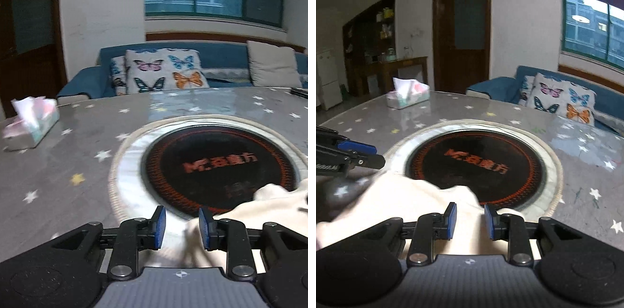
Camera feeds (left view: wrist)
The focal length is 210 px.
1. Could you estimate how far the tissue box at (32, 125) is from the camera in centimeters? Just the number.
35
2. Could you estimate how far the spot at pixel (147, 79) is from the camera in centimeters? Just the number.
141
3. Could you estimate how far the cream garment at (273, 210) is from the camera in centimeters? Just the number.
17
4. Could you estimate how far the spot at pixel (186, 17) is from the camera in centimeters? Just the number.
202
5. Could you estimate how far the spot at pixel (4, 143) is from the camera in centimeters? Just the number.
40
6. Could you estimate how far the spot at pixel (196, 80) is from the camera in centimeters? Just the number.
144
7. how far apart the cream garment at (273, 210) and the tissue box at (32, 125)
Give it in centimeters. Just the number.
41
